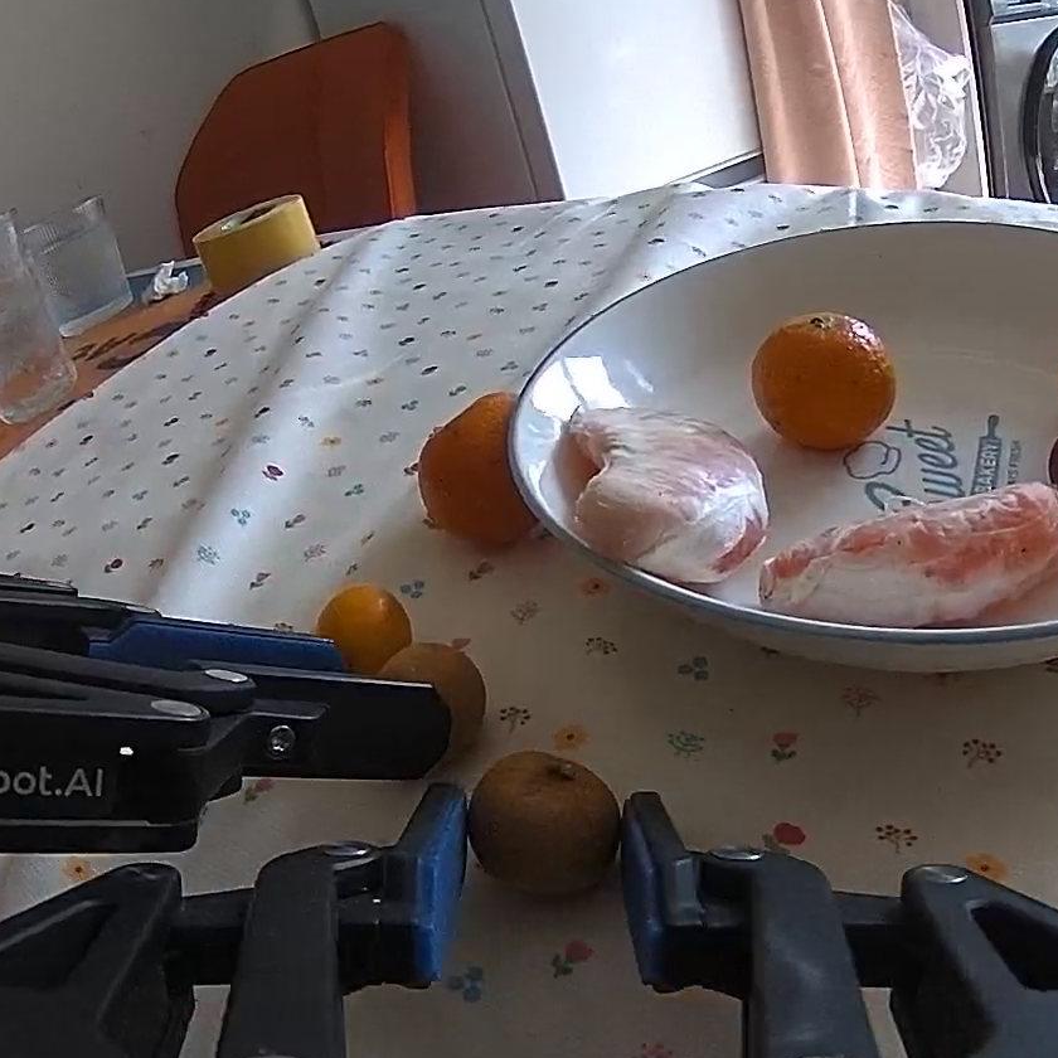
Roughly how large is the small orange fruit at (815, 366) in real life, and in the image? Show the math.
True size: about 3.7 cm
Endpoints: (793, 320), (855, 445)
Size in pixels = sqrt((855 - 793)^2 + (445 - 320)^2) = 140 px
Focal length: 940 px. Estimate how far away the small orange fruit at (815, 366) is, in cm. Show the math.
Distance from the camera = focal length * true size / size in pixels = 940 * 3.7 / 140 = 24.8 cm
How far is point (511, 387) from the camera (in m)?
0.345
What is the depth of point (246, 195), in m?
1.193
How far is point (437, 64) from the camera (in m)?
1.038
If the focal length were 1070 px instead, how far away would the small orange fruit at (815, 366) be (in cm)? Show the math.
Distance from the camera = focal length * true size / size in pixels = 1070 * 3.7 / 140 = 28.3 cm
